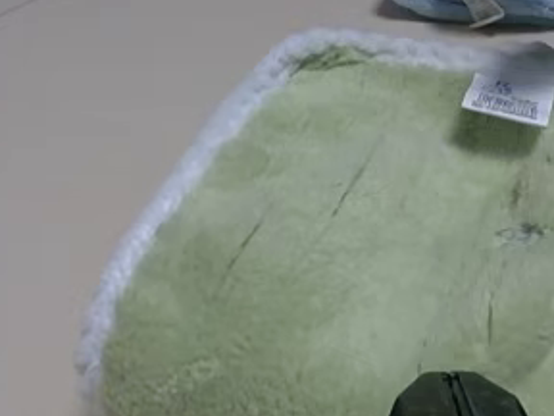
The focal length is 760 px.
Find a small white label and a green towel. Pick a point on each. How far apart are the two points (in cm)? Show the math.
Small white label: pixel (524, 103), depth ≈ 21.5 cm
Green towel: pixel (358, 234), depth ≈ 19.1 cm
Difference in the image plane ≈ 6.1 cm
Depth difference = 21.5 - 19.1 = 2.4 cm
Total distance = √(difference in the image plane² + depth difference²) = √(6.1² + 2.4²) = 6.6 cm
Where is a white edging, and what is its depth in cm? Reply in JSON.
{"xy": [426, 54], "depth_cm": 23.8}
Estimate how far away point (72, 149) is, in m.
0.317
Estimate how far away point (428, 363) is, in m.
0.158
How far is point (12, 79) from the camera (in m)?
0.366
